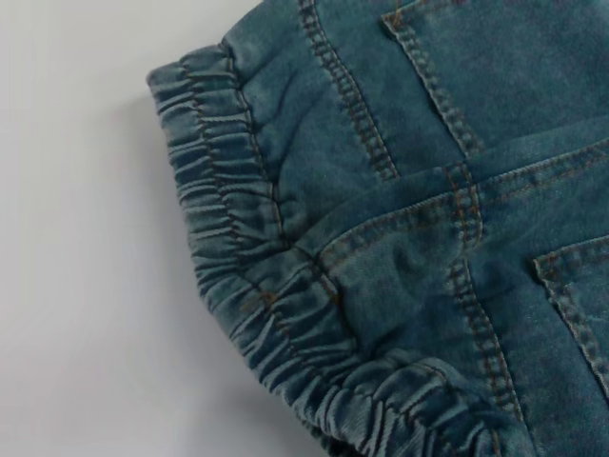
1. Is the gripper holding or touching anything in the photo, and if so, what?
No gripper is visible in the photo, so nothing can be seen being held or touched.
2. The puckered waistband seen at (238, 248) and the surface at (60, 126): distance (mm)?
~113 mm
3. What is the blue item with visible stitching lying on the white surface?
A denim garment, such as jeans
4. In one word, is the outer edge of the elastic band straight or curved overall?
Curved
